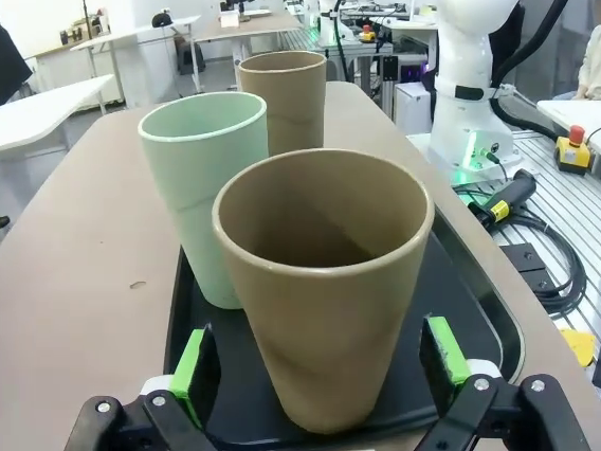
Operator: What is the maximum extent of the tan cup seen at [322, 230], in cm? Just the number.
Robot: 12.1
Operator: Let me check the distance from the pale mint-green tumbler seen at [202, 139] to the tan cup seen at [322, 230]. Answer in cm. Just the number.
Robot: 8.4
